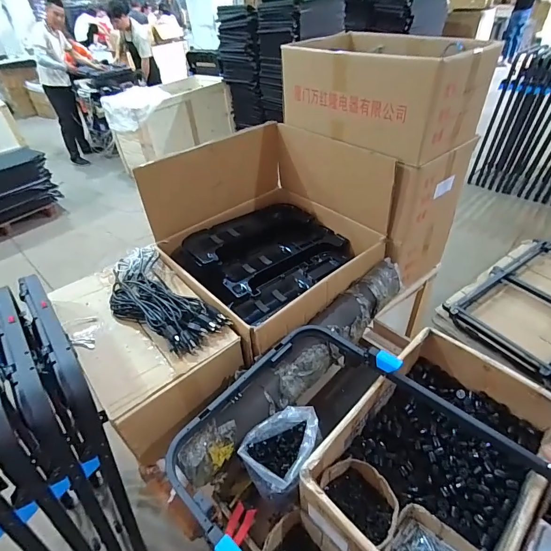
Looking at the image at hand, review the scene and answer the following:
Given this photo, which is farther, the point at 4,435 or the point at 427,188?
the point at 427,188

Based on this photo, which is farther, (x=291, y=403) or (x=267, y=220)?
(x=267, y=220)

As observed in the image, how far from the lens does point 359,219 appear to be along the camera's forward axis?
3.939 ft

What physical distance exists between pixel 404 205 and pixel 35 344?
1014 mm

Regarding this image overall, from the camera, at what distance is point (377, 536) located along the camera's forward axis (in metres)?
0.717

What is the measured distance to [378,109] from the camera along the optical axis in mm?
969

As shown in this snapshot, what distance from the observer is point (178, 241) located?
1189mm

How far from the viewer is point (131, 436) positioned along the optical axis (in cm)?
81.0

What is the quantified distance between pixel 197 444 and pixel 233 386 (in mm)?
139

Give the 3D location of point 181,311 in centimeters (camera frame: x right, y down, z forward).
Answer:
(-24.5, 9.5, 91.3)

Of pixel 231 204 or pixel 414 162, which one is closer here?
pixel 414 162

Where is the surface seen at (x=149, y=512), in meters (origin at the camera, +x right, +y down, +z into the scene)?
(-0.507, 0.958, 1.411)

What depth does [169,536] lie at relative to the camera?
4.490ft

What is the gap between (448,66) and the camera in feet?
2.695

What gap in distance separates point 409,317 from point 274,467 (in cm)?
100.8

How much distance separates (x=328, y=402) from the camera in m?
1.042

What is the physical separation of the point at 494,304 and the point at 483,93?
4.825 ft

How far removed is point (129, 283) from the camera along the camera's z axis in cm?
103.4

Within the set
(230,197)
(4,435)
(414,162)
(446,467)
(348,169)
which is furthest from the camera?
(230,197)

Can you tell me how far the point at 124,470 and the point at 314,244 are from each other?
1178 mm

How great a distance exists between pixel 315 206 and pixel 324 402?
0.716 metres

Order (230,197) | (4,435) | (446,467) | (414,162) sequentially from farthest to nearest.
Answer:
(230,197) → (414,162) → (446,467) → (4,435)

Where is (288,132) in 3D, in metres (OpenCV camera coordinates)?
(0.047, -0.519, 1.265)
